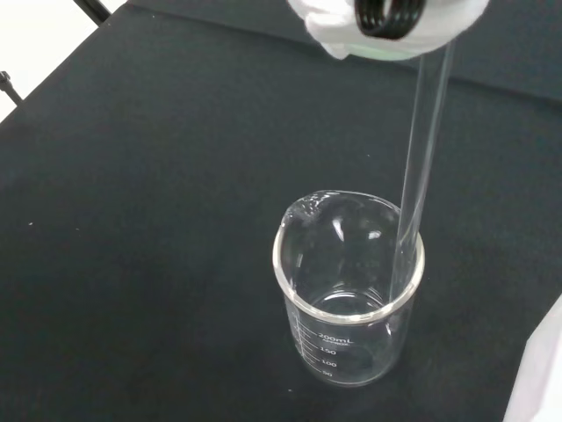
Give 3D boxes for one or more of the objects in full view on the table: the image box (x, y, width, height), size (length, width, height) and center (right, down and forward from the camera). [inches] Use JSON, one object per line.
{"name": "clear glass beaker", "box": [273, 191, 152, 196], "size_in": [2.7, 2.5, 3.7], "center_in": [1.4, 1.8, 11.1]}

